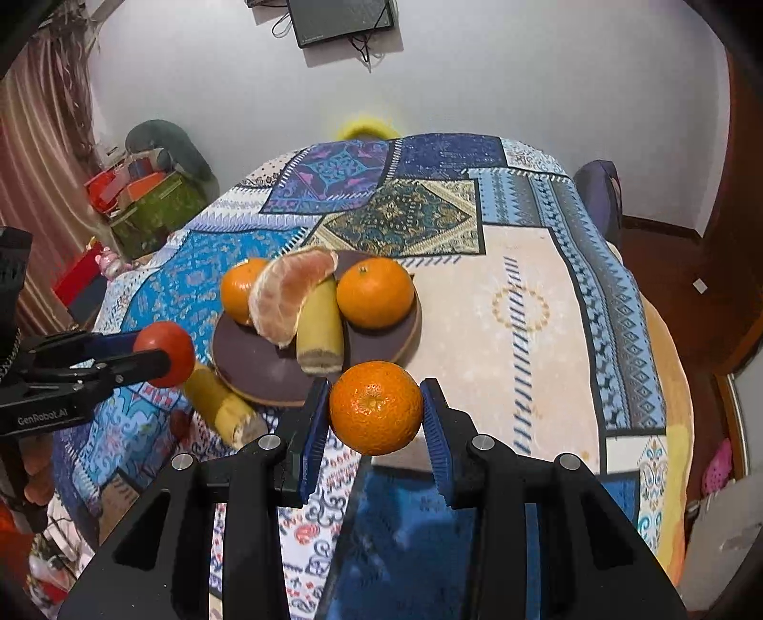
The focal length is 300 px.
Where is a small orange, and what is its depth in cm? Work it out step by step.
Location: (375, 401)
Endpoints: (329, 408), (422, 408)
Span in the image = 422 − 329 = 93 px
True span ≈ 3.4 cm
Distance from the camera = focal length × true span ÷ span in the image = 300 × 3.4 ÷ 93 = 11.0 cm
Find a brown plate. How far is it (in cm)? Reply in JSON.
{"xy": [263, 373], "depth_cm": 23.3}
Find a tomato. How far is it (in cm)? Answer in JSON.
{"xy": [168, 336], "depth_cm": 15.6}
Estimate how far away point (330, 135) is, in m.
1.151
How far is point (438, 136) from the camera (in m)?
0.493
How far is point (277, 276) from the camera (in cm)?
22.8
